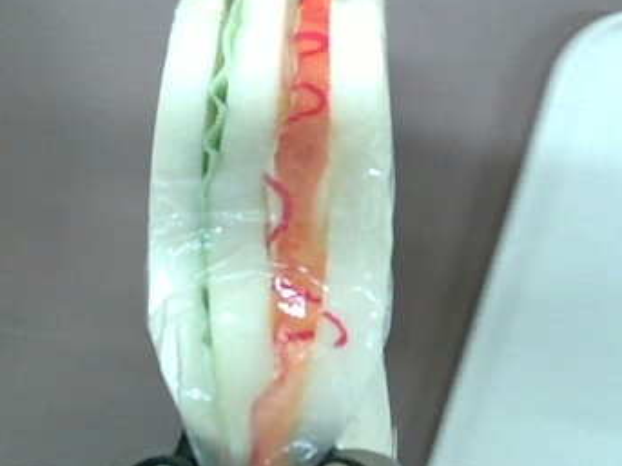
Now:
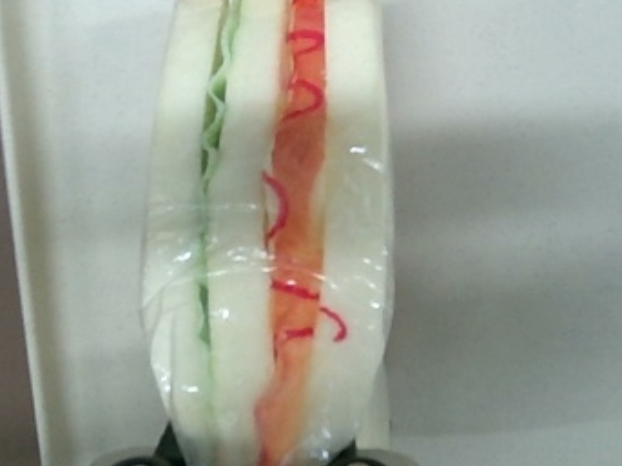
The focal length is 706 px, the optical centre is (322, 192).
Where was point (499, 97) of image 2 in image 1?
out of view
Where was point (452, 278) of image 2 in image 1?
out of view
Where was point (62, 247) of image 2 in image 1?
[508, 273]
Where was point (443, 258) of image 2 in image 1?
out of view
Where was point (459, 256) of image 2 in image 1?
out of view
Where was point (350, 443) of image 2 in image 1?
on the gripper
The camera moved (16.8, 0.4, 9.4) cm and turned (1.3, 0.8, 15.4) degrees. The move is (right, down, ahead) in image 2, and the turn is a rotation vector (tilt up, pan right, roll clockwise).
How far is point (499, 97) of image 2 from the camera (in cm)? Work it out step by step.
Match in image 1: out of view, so can't triangulate
Estimated depth: about 21.8 cm
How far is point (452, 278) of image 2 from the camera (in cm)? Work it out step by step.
Match in image 1: out of view, so can't triangulate
Estimated depth: about 22.9 cm
